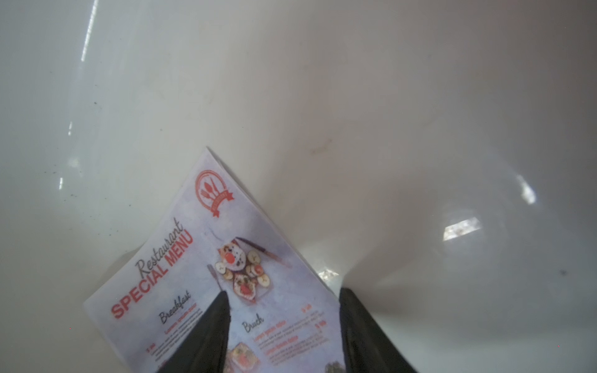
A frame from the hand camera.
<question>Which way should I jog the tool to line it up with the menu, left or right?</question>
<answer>left</answer>
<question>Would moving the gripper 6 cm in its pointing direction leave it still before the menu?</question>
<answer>no</answer>
